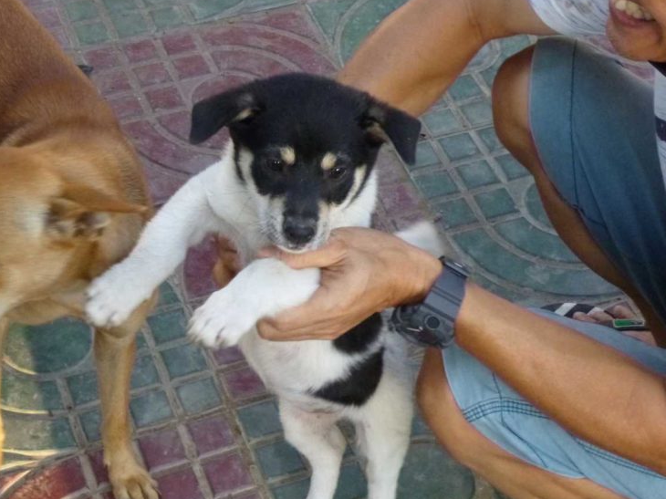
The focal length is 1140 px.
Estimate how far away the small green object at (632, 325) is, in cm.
334.4
